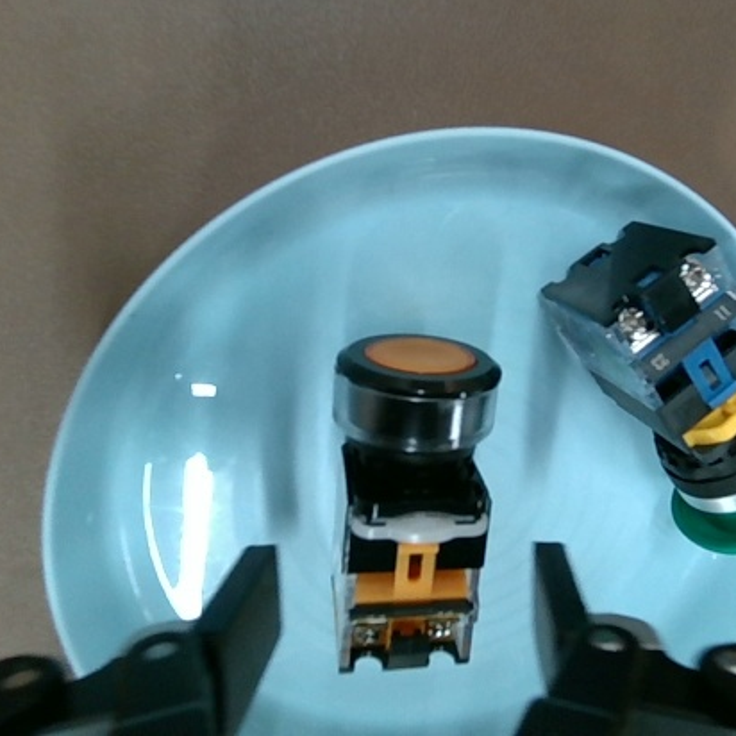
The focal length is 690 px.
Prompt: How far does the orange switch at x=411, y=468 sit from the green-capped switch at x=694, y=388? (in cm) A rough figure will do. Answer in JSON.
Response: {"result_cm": 6}

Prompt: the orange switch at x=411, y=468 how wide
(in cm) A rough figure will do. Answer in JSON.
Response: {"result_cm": 3}

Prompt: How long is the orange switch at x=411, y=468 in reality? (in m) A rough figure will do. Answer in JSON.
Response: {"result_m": 0.07}

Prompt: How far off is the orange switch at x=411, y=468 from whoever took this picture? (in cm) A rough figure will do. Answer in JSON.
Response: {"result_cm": 14}

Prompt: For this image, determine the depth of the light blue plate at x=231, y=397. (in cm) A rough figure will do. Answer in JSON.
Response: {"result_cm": 16}

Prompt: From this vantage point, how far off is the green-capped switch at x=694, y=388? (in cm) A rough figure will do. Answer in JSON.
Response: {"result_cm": 15}

